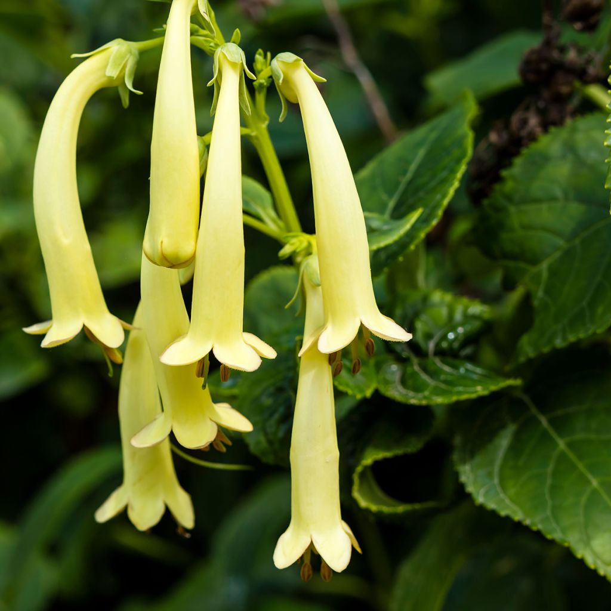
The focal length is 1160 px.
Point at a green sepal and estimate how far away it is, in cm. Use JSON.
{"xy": [218, 75], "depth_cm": 16.2}
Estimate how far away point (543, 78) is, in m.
0.21
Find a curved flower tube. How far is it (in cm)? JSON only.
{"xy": [222, 240], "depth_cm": 15.4}
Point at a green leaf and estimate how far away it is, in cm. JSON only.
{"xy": [414, 181], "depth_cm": 20.6}
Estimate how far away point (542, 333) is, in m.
0.19
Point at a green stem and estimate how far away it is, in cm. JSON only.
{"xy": [272, 168], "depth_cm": 17.8}
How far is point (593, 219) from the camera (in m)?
0.19
